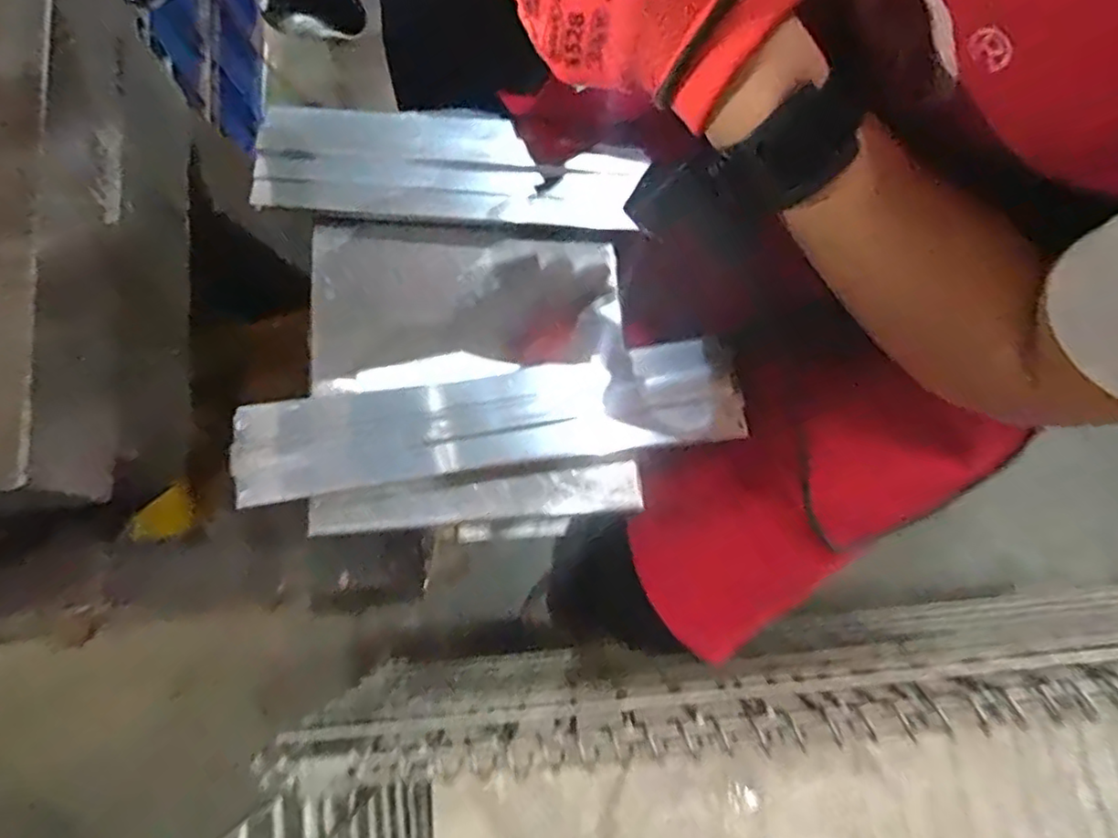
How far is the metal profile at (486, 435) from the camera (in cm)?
42.6
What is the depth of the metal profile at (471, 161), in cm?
47.9
